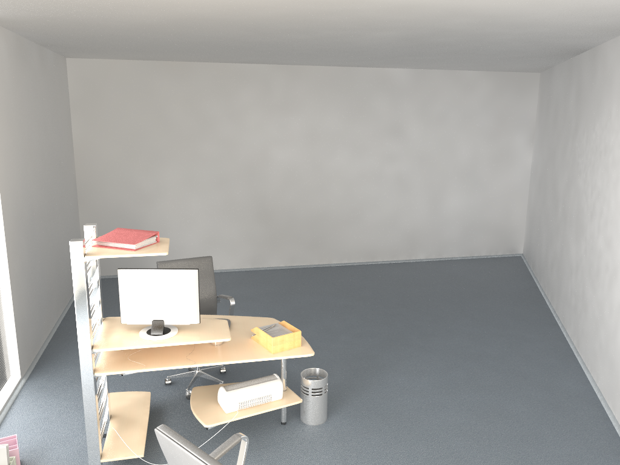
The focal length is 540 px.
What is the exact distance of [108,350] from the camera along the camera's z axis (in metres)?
3.27

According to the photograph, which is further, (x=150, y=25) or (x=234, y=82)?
(x=234, y=82)

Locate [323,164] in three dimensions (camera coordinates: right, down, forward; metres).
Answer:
(0.20, -1.01, 8.04)

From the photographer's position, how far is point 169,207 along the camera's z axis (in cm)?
766

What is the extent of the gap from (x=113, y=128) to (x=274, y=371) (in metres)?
4.27

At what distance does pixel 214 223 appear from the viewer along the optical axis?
785cm

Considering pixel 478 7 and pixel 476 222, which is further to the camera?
pixel 476 222

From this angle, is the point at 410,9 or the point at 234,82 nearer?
the point at 410,9

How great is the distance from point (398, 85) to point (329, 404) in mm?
5290

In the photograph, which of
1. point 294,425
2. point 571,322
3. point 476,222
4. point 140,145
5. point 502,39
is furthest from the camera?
point 476,222

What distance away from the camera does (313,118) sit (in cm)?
786

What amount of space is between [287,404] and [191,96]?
4.97 m

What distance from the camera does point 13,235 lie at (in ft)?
15.0

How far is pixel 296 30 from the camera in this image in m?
4.54

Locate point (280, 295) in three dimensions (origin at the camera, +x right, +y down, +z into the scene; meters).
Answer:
(-0.39, 0.82, 7.00)

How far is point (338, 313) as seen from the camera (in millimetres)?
6353

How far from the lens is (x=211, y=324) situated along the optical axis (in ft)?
12.0

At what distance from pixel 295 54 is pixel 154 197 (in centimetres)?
288

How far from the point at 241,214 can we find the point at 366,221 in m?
1.95

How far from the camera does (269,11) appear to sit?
3.71m

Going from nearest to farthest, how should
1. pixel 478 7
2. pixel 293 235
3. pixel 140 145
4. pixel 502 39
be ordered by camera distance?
1. pixel 478 7
2. pixel 502 39
3. pixel 140 145
4. pixel 293 235

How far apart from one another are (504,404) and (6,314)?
165 inches

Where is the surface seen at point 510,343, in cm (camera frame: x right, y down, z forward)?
(208, 115, 557)
